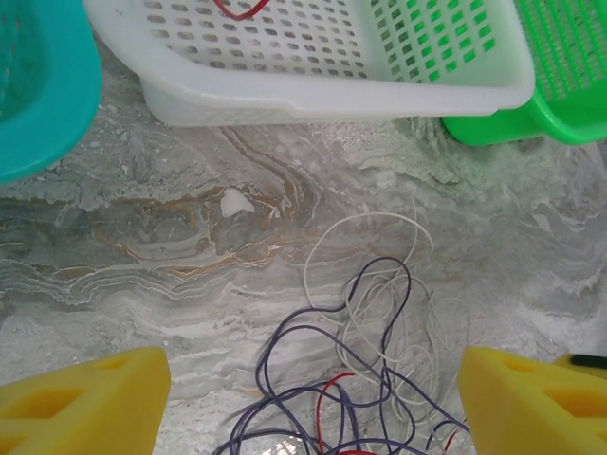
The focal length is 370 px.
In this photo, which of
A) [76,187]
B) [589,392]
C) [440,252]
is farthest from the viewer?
[440,252]

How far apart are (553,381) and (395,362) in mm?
209

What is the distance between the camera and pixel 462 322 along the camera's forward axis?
313 mm

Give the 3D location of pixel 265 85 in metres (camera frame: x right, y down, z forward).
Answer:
(-0.015, -0.051, 0.133)

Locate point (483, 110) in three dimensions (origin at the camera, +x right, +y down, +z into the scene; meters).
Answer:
(0.097, -0.065, 0.206)

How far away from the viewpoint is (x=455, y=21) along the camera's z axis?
269mm

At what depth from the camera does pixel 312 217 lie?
0.846 feet

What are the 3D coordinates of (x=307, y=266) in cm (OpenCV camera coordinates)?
(0.0, 2.6, 24.8)

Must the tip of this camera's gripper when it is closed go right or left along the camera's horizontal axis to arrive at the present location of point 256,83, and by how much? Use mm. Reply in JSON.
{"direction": "left", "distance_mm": 20}

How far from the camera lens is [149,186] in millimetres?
207

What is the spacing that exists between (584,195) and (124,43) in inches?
22.28

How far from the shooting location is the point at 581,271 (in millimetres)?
439

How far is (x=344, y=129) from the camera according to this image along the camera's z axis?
291 millimetres

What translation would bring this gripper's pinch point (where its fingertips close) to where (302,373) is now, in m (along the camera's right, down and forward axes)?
(-0.005, 0.055, 0.136)

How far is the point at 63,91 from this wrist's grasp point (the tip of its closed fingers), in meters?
0.098

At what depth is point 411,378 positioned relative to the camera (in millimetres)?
272

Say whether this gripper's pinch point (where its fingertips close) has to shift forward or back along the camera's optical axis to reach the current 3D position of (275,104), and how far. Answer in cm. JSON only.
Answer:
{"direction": "forward", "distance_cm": 4.3}

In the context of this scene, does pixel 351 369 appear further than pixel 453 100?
Yes

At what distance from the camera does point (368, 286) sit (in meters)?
0.270

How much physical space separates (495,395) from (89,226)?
190 mm

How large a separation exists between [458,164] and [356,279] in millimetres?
175

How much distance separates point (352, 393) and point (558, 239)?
0.332m

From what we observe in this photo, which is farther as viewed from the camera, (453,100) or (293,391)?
(293,391)

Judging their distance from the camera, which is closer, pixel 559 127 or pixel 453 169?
pixel 559 127

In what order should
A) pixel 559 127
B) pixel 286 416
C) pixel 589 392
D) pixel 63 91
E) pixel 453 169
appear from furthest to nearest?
1. pixel 453 169
2. pixel 559 127
3. pixel 286 416
4. pixel 63 91
5. pixel 589 392

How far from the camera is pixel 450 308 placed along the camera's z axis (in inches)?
12.18

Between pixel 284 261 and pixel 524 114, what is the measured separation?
0.694ft
